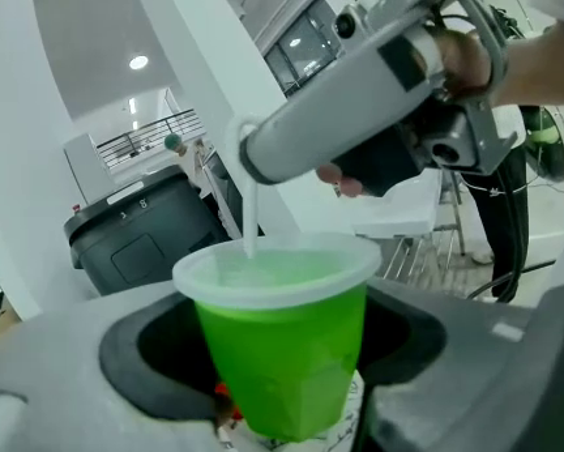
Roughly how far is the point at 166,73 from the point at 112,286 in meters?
4.70

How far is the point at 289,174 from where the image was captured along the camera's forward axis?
74mm

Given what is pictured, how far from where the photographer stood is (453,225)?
4.144ft

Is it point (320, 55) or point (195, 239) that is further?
point (320, 55)

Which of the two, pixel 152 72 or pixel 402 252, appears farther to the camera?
pixel 152 72

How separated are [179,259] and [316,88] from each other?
2.461 feet

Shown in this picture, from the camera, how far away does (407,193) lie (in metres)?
0.70

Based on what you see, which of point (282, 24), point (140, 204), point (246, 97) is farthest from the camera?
point (282, 24)

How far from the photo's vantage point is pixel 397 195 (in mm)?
735

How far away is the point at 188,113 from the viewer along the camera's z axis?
12.187ft

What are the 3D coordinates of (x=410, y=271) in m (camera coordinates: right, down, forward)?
(0.872, 0.337, 1.239)

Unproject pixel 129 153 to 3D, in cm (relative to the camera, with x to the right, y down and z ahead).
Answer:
(-341.5, -147.8, 353.9)

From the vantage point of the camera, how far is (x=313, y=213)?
62.6cm

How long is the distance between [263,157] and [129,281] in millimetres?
743

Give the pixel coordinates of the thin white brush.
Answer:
(248, 200)

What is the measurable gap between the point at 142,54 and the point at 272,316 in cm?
483.6

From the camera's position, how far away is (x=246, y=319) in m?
0.07

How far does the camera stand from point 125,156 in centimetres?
350.2

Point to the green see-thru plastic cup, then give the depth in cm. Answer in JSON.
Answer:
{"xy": [280, 342], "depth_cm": 7.5}
